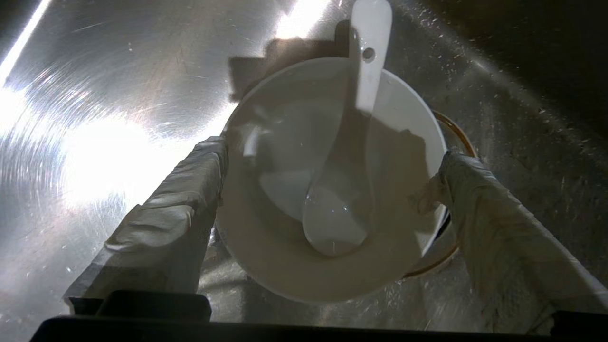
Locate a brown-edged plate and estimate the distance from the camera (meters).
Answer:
[456,130], 0.220 meters

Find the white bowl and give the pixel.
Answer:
[280,143]

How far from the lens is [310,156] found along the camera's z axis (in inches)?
7.89

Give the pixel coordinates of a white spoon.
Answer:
(365,75)

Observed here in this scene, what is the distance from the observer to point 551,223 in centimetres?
23.6

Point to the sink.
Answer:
(95, 95)
